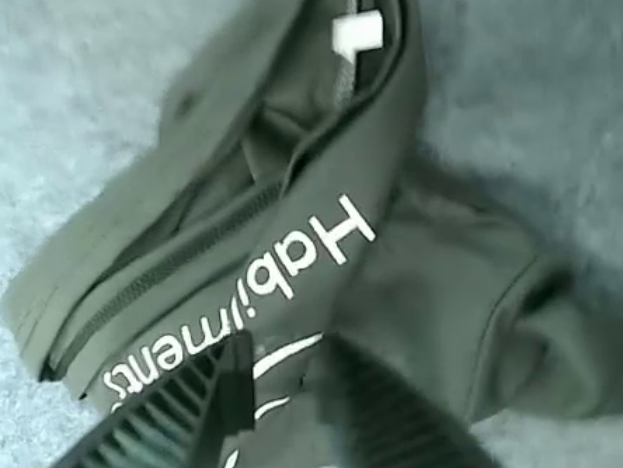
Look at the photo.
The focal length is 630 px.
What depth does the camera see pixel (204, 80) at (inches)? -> It's 10.0 in away.
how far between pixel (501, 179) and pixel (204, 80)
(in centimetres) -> It comes to 12.5 cm.
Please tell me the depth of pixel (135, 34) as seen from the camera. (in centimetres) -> Close to 28.3 cm.
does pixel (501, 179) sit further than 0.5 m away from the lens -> No
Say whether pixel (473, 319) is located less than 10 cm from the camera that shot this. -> No
